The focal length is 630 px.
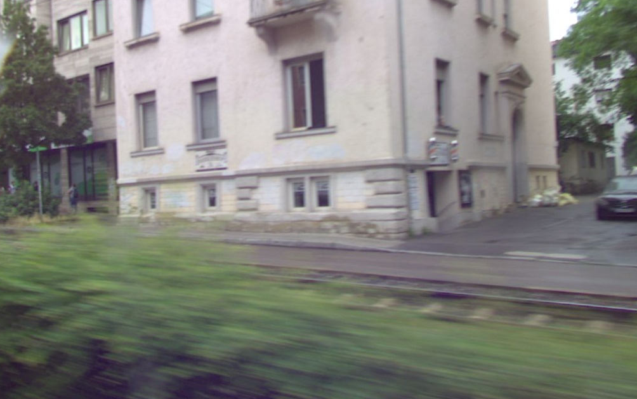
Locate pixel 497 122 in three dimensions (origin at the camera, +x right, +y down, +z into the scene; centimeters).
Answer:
(693, -295, 2613)

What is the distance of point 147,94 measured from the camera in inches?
932

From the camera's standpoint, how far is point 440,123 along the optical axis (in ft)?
72.3

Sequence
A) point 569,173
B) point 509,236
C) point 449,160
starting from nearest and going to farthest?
point 509,236 < point 449,160 < point 569,173

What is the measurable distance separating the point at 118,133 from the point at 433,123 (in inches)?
482

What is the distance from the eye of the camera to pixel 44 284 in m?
11.3

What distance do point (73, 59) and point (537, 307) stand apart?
94.9ft

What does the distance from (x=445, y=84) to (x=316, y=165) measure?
573 cm

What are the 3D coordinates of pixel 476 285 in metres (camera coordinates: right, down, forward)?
(2.59, 1.39, 11.13)

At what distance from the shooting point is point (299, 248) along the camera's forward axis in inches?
711

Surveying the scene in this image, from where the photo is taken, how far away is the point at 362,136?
1871cm

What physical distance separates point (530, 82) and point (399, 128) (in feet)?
39.7

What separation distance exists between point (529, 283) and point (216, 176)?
1296 cm

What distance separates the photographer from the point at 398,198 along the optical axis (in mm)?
18315

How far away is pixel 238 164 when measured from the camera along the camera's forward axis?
841 inches

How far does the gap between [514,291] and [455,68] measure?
14.3 m

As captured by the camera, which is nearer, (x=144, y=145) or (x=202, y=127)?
(x=202, y=127)

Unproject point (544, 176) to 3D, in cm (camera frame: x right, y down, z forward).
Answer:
(1031, -105, 3128)

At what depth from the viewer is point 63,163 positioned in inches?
1296

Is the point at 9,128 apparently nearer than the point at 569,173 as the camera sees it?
Yes

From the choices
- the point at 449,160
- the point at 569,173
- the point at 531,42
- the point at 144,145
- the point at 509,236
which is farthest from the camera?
the point at 569,173

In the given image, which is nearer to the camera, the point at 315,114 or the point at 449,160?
the point at 449,160

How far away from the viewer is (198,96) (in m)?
22.5
